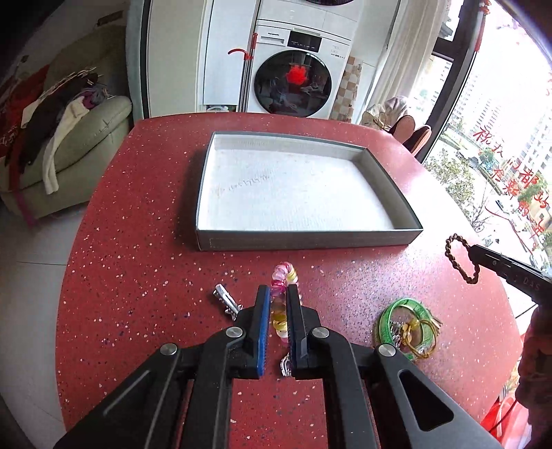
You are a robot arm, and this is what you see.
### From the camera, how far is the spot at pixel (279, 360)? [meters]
It's roughly 0.162 m from the lens.

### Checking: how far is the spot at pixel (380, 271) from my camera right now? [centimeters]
23.9 cm, roughly.

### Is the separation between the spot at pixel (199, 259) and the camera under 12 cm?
No.

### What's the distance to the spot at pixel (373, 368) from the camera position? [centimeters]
Roughly 6.4 cm from the viewpoint.

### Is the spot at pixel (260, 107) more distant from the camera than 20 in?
Yes.

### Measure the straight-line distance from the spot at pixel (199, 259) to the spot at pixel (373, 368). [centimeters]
Roughly 18.7 cm.

